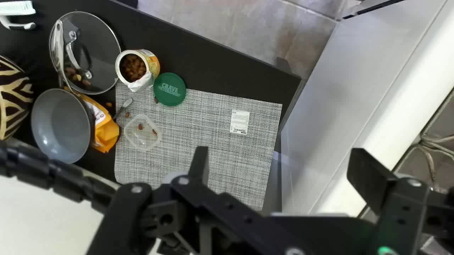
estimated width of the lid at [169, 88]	8.6 centimetres.
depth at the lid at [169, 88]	67.3 centimetres.
